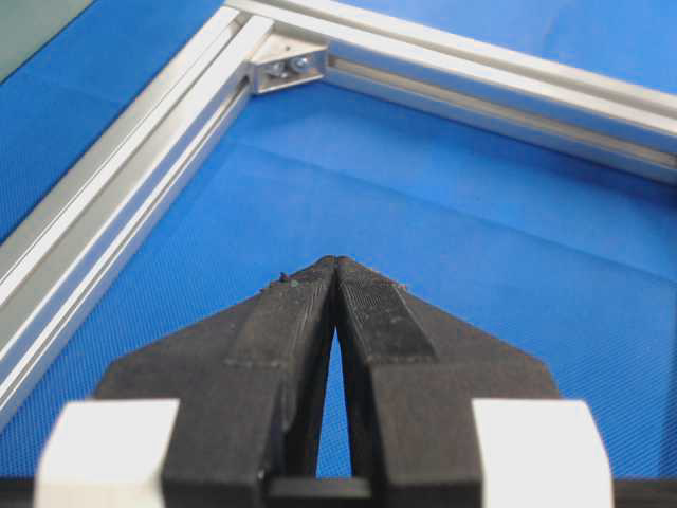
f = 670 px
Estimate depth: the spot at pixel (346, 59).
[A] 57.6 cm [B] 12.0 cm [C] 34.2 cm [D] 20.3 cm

C

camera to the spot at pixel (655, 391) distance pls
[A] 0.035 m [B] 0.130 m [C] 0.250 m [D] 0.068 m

C

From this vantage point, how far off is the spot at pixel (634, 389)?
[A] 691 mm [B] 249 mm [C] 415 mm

B

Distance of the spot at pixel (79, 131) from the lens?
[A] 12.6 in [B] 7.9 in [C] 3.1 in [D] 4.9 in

A

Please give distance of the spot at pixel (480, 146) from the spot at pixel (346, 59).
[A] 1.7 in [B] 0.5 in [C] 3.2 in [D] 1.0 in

C

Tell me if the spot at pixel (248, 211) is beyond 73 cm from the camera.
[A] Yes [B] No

B

